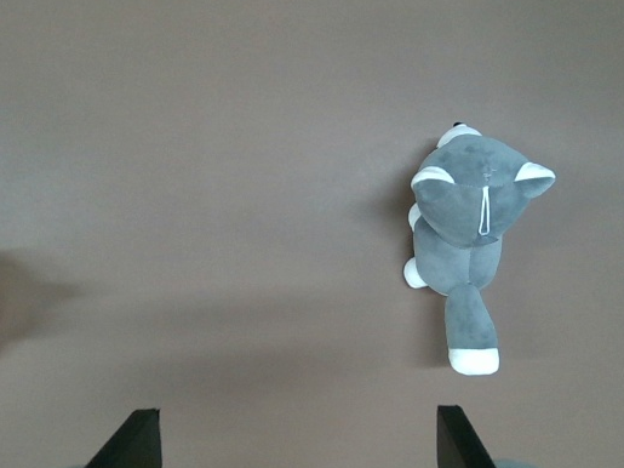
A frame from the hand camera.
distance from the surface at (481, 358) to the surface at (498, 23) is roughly 0.416 m
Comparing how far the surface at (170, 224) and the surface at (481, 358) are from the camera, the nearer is the surface at (481, 358).
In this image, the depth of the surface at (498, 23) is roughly 0.588 m.
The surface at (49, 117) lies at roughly 0.617 m from the camera.
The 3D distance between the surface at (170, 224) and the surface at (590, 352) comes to 0.573 m.
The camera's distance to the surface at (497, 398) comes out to 0.601 m.
